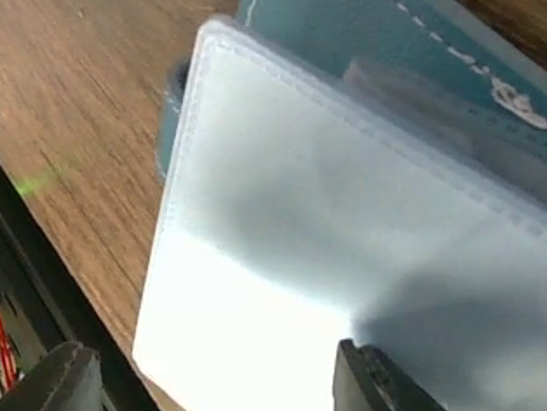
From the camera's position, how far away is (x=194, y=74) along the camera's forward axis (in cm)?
8.2

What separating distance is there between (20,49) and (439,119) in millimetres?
181

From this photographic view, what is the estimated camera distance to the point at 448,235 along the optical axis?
7.5 centimetres

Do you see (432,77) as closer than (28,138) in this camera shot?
Yes

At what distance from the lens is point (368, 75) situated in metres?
0.083

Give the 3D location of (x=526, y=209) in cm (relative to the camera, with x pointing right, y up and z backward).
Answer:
(2.5, 0.0, -6.9)

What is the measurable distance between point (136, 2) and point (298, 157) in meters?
0.085

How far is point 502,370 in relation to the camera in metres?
0.083

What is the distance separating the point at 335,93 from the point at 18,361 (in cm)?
33.7

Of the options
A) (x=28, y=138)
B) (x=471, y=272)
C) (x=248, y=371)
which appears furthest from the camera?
(x=28, y=138)

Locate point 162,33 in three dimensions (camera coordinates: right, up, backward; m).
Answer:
(-0.024, 0.037, -0.144)

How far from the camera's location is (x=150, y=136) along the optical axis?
0.547 ft

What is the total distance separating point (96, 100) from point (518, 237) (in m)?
0.139

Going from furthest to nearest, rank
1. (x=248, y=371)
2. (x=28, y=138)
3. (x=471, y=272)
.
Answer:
(x=28, y=138) → (x=248, y=371) → (x=471, y=272)

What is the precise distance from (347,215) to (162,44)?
0.081 meters

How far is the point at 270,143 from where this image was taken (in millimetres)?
82

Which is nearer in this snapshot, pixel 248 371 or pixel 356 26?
pixel 356 26

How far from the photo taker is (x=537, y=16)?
8.0cm

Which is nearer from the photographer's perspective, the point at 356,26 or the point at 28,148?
the point at 356,26

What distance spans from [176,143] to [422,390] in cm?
4.3

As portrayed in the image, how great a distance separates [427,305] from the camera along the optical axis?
8.3 cm

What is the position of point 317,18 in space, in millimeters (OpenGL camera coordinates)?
(6, 26, -93)

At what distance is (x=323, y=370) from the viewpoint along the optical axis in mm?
105
